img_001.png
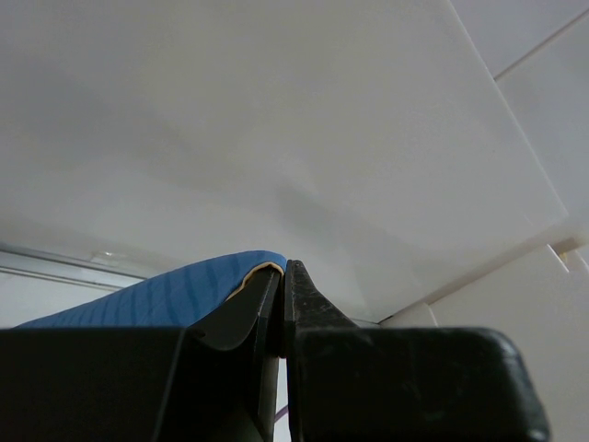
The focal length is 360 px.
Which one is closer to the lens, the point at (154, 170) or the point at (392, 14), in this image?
The point at (392, 14)
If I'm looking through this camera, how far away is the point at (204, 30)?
30.7 centimeters
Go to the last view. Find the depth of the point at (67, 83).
31.9 centimeters
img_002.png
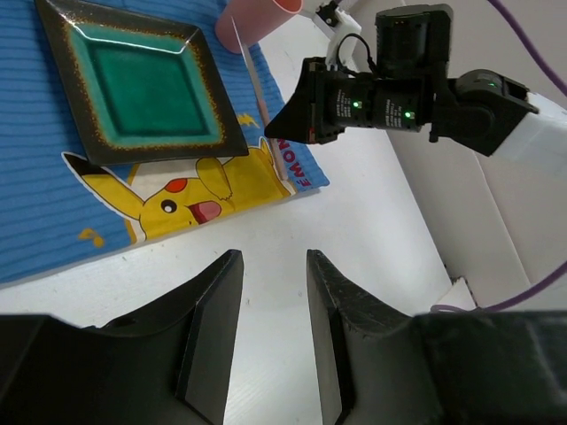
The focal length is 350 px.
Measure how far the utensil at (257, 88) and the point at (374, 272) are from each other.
37.1 centimeters
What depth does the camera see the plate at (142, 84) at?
41.7 centimeters
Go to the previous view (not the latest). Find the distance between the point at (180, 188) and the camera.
45.5 centimeters
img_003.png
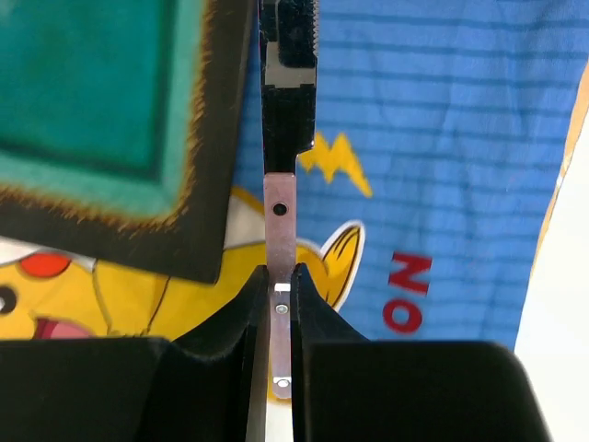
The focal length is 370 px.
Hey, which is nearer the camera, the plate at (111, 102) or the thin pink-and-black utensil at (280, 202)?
The thin pink-and-black utensil
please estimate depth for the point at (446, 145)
16.6 centimeters
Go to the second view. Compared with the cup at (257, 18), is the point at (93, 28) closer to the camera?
Yes
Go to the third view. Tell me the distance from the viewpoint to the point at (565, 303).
18.6 centimeters
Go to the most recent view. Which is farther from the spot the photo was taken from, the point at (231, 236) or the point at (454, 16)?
The point at (231, 236)
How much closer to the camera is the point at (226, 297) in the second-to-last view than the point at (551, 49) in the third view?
3.5 centimeters
